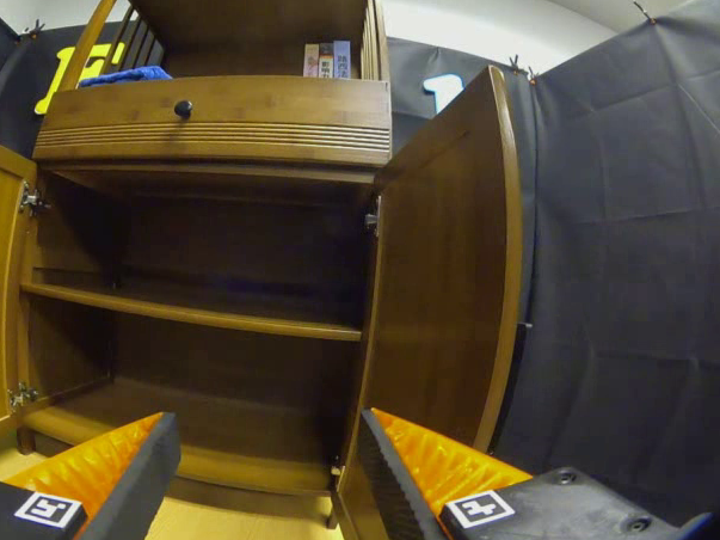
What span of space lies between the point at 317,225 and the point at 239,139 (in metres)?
0.42

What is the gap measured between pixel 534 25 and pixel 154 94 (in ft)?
7.05

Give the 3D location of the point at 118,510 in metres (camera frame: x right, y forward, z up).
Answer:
(-0.057, 0.067, -0.076)

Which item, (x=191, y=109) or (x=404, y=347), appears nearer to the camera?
(x=404, y=347)

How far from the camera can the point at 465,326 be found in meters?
0.25

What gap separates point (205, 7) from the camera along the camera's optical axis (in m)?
0.69

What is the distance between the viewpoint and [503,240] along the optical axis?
0.21 m

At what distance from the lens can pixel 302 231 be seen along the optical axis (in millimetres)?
869

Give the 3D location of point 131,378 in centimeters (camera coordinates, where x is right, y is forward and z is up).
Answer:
(-55.1, 79.9, -32.4)

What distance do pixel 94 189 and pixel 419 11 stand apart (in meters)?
1.70

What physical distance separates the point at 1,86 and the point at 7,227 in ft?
3.30

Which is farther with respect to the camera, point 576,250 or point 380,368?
point 576,250

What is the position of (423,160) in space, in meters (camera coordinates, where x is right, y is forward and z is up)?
(0.063, 0.346, 0.114)

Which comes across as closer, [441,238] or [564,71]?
[441,238]

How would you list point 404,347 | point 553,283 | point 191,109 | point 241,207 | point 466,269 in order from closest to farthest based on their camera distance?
point 466,269, point 404,347, point 191,109, point 241,207, point 553,283

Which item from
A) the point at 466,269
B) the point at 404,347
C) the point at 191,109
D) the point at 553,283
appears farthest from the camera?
the point at 553,283

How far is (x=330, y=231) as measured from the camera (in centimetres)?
88.3

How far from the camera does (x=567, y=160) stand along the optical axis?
1.03m

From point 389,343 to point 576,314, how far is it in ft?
2.66

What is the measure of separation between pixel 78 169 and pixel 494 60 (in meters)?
1.49

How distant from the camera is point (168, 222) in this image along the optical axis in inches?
32.25

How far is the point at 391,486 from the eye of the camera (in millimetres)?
105

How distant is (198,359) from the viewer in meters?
0.83
